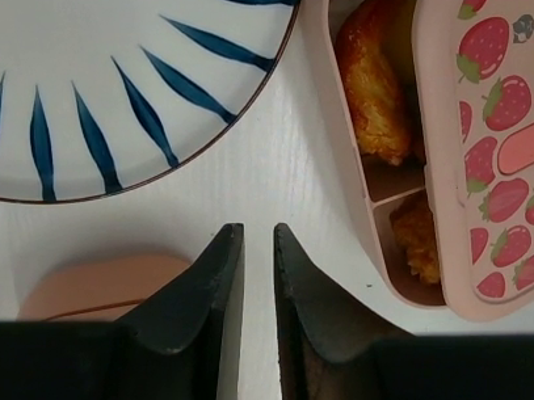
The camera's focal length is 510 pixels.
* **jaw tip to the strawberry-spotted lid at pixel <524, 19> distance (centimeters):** 13.0
